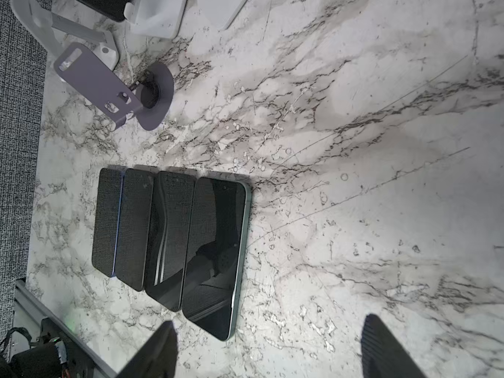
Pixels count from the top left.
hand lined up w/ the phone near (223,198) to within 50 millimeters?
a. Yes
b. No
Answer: a.
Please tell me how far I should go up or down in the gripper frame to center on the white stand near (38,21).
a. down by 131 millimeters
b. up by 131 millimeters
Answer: b.
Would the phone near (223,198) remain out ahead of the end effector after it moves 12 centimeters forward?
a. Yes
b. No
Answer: a.
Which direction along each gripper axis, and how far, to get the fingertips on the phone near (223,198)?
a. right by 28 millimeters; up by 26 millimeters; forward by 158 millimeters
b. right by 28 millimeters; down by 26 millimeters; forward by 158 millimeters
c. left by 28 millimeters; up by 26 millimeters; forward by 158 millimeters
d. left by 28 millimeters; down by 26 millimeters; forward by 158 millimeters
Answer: d.
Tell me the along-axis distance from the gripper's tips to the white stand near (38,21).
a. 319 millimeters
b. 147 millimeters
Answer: a.
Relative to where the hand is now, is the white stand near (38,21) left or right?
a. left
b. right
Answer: a.
